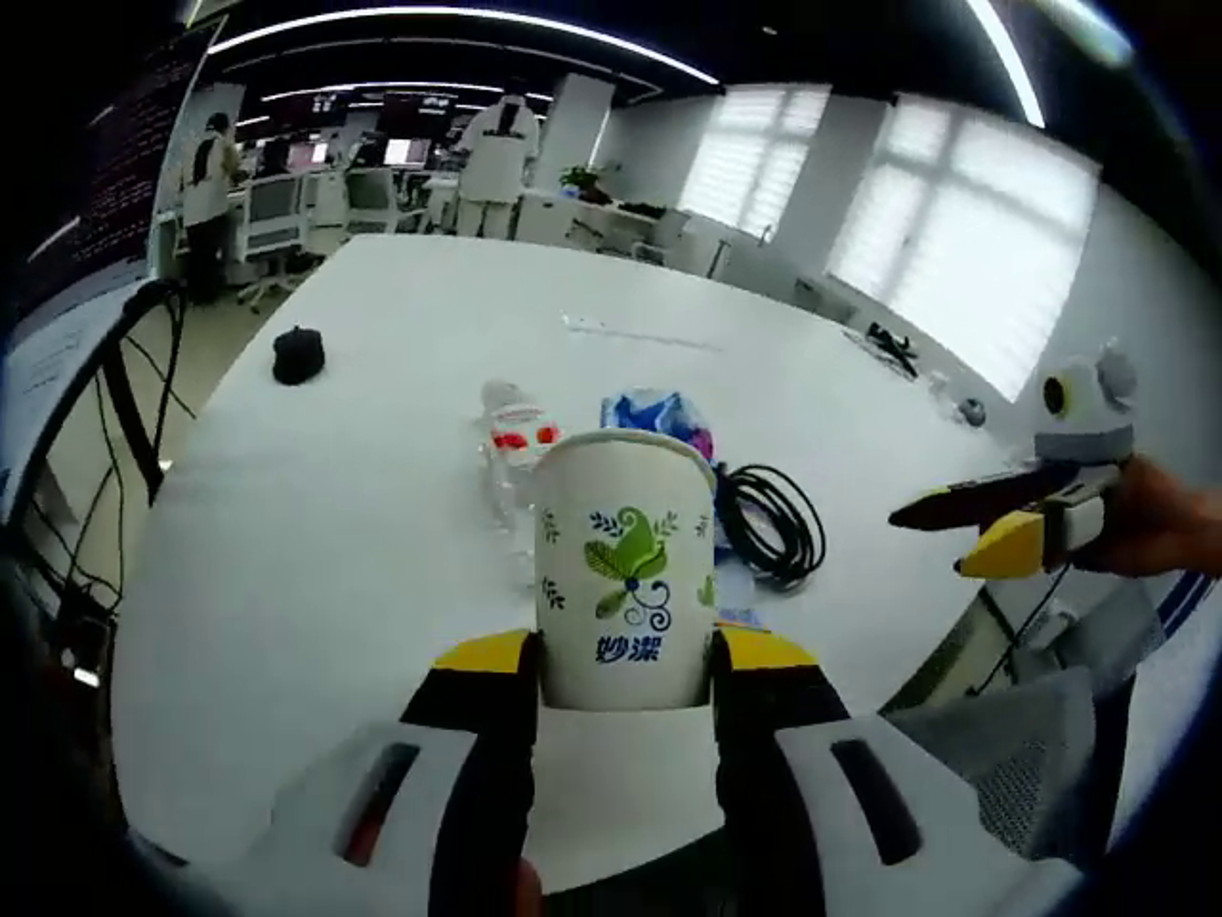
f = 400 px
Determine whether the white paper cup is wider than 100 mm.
no

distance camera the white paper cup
~96 mm

